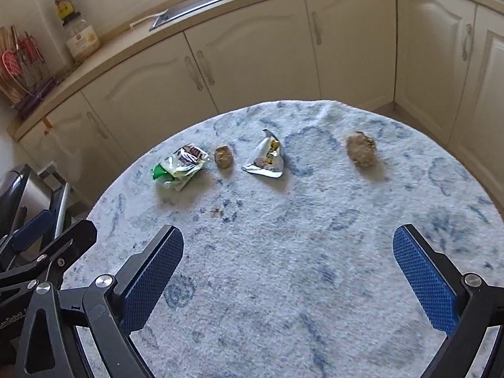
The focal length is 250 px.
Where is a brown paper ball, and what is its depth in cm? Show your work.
Pixel: (361, 147)
Edge pixels: (346, 149), (375, 149)
Size in the image = 375 - 346 = 29 px
Physical size: about 3.1 cm
Depth = focal length * physical size / size in the image = 250 * 3.1 / 29 = 26.7 cm
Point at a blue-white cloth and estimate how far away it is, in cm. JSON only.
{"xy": [288, 309], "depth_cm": 18.1}
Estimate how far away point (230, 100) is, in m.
0.895
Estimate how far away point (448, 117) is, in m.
0.885
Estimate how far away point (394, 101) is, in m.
1.214
